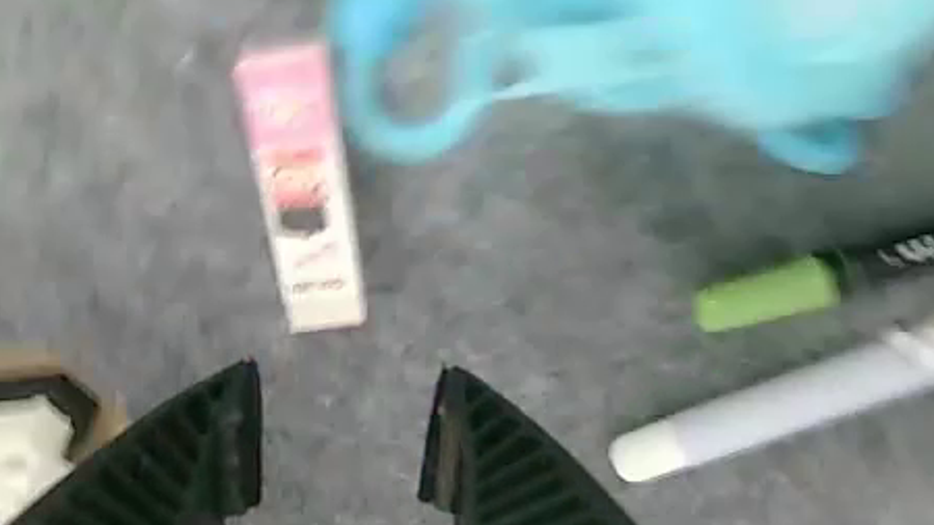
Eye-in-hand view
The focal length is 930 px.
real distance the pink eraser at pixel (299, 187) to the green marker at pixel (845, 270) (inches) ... 4
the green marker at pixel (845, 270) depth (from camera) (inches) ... 7
